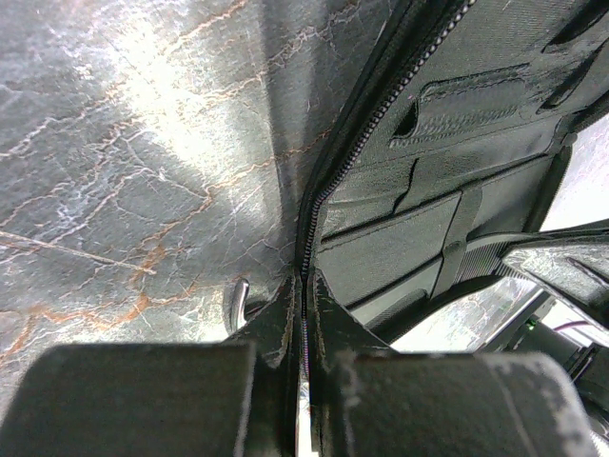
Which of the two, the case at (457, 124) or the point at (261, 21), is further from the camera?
the case at (457, 124)

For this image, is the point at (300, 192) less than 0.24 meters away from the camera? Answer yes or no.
yes

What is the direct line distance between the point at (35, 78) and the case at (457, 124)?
around 0.136 meters

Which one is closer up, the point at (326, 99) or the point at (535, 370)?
the point at (535, 370)

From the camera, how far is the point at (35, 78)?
around 0.073 meters

